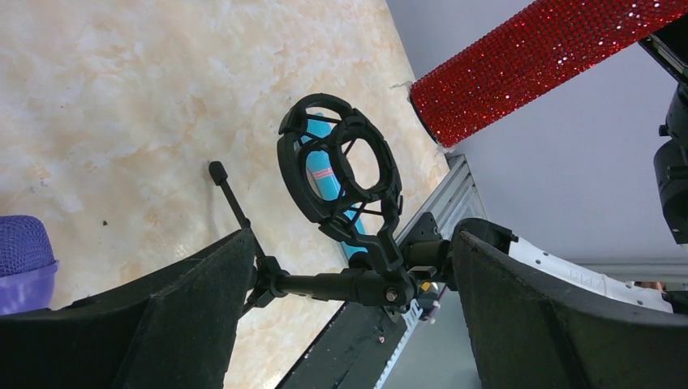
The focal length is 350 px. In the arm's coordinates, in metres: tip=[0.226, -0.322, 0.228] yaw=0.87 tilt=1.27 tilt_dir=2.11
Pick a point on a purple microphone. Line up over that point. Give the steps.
Purple microphone: pixel (27, 259)
Going straight down, the gripper lands at: (163, 262)
Gap right in the picture ≈ -0.091 m
Gap up in the picture ≈ -0.006 m
Picture right, in the arm's axes = (cos(yaw), sin(yaw)) = (cos(0.87), sin(0.87)) = (0.645, 0.764)
Picture up, in the arm's axes = (-sin(yaw), cos(yaw)) = (-0.764, 0.645)
Move = gap right × picture right + gap up × picture up = -0.091 × (0.645, 0.764) + (-0.006) × (-0.764, 0.645) = (-0.054, -0.073) m
Target = tip + move = (0.226, -0.322) + (-0.054, -0.073) = (0.172, -0.395) m
Length of the move = √((-0.054)² + (-0.073)²) = 0.091 m
Lined up before moving (within 0.02 m)? 0.091 ≥ 0.02, so no
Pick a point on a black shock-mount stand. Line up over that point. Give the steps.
Black shock-mount stand: pixel (383, 277)
Going straight down, the gripper lands at: (163, 262)
Gap right in the picture ≈ 0.066 m
Gap up in the picture ≈ -0.014 m
Picture right, in the arm's axes = (cos(yaw), sin(yaw)) = (cos(0.87), sin(0.87)) = (0.645, 0.764)
Picture up, in the arm's axes = (-sin(yaw), cos(yaw)) = (-0.764, 0.645)
Move = gap right × picture right + gap up × picture up = 0.066 × (0.645, 0.764) + (-0.014) × (-0.764, 0.645) = (0.053, 0.041) m
Target = tip + move = (0.226, -0.322) + (0.053, 0.041) = (0.279, -0.281) m
Length of the move = √(0.053² + 0.041²) = 0.067 m
Lined up before moving (within 0.02 m)? 0.067 ≥ 0.02, so no
